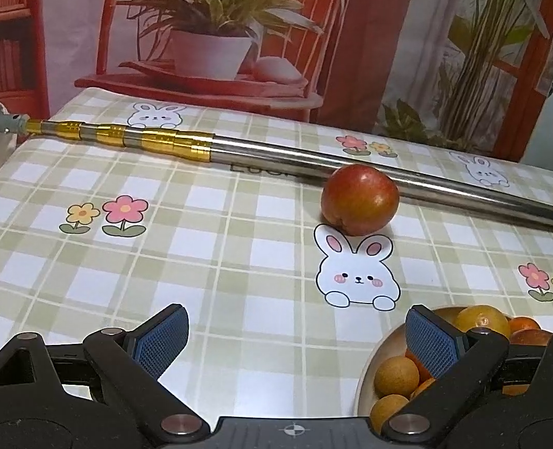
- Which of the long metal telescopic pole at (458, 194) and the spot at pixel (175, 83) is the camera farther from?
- The spot at pixel (175, 83)
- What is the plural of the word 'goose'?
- Geese
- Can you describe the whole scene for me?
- A gripper with blue pads reaches over a table covered in a pale checked cloth with cartoon decorations. A round reddish fruit sits near the middle, a bowl of small round items is at the lower right, and a long metal pole lies across the back. Behind the table is a backdrop showing potted plants and red wooden furniture.
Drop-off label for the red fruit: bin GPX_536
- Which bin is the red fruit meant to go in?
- Bin GPX_536
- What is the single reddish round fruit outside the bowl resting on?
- It is resting on the checked tablecloth, right next to a printed rabbit.
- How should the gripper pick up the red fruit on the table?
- Gently, around its sides, without squeezing hard.
